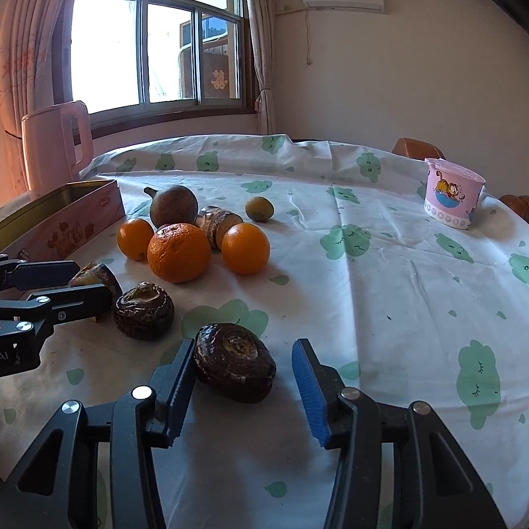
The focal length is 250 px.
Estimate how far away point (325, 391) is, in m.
0.07
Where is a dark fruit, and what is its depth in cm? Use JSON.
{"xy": [232, 360], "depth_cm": 9.5}
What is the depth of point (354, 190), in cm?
33.4
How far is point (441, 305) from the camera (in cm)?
14.7
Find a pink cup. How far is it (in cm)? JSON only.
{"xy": [450, 189], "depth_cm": 23.7}
